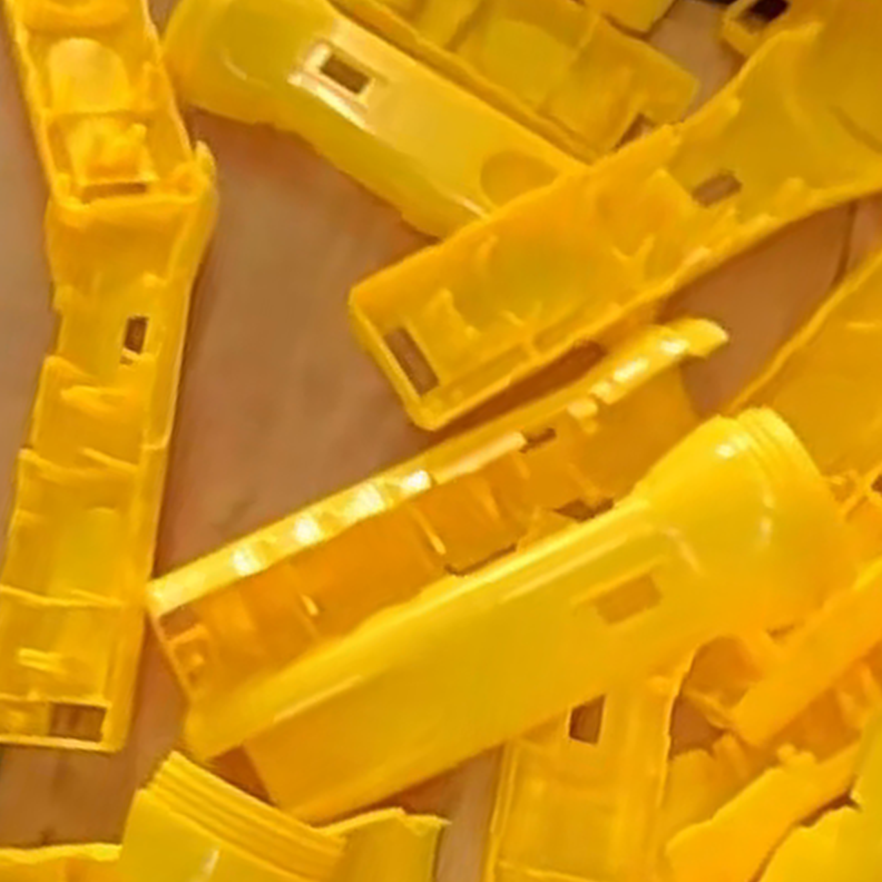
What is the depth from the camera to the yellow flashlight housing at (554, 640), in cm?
33.1
